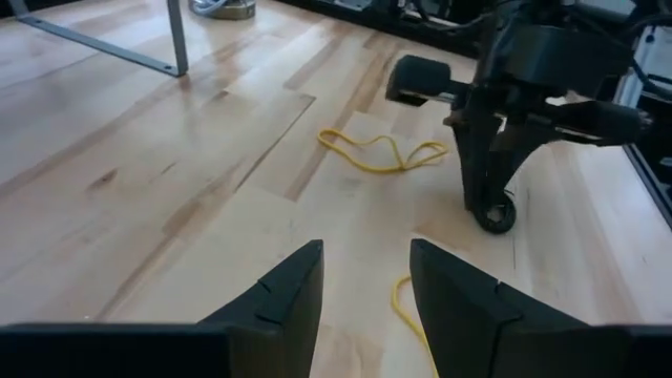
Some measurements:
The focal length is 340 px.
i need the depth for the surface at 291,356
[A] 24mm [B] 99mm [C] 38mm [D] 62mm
D
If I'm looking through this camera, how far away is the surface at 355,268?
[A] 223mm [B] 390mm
A
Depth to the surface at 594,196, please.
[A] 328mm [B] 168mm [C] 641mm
A
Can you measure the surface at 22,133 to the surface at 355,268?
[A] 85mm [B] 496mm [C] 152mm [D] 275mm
D
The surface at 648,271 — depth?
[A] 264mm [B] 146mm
A
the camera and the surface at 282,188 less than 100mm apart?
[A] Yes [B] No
B
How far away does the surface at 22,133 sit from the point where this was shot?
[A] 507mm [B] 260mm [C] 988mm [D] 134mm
B
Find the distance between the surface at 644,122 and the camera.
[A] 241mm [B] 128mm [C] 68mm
A
